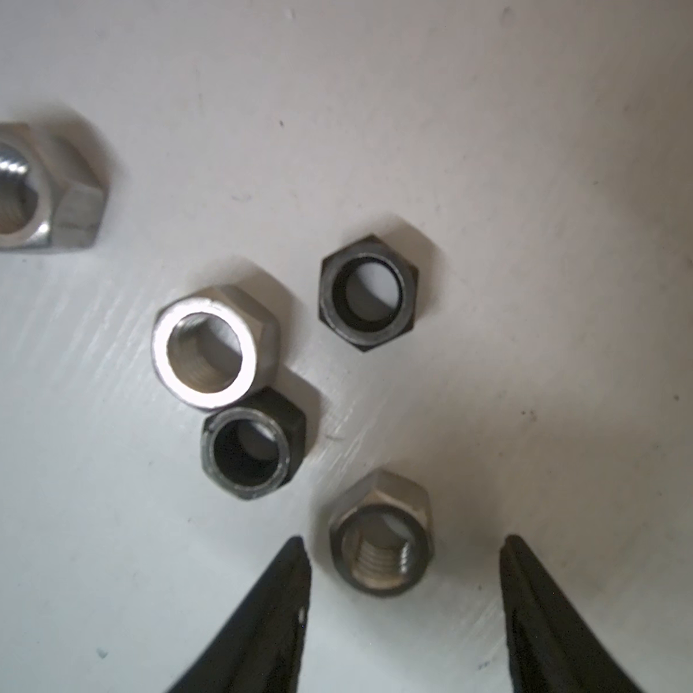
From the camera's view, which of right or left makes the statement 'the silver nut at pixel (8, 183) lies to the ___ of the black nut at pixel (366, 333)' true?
Left

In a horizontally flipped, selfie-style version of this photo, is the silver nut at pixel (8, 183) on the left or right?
Right

